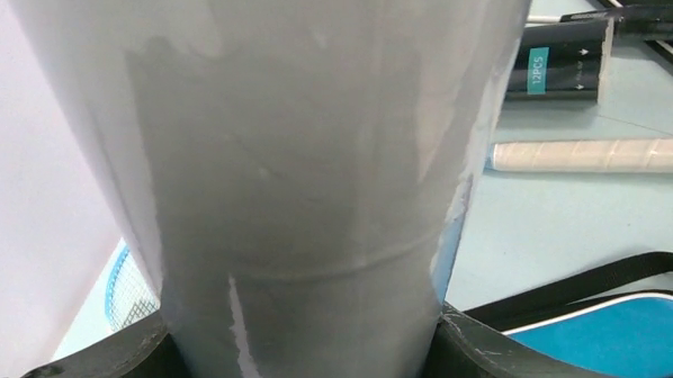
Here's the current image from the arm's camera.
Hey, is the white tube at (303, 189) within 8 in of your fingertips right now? Yes.
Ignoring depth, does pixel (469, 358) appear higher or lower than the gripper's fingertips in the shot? Lower.
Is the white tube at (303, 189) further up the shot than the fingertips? Yes.
